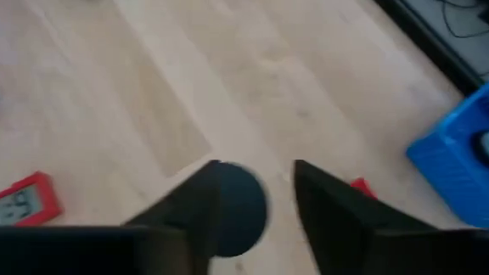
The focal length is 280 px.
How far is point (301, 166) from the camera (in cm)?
9.9
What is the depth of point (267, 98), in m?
0.282
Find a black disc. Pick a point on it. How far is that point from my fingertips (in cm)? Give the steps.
Where the fingertips would meet: at (256, 170), depth: about 10.9 cm
Black disc: at (241, 207), depth: about 13.3 cm
Forward = object depth - fingertip depth = 13.3 - 10.9 = 2.4 cm
Right of the fingertips: about -0.5 cm
Down from the fingertips: about 2.2 cm
Distance = sqrt(forward^2 + right^2 + down^2) = sqrt(2.4^2 + (-0.5)^2 + 2.2^2) = 3.3 cm
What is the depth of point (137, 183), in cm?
22.7
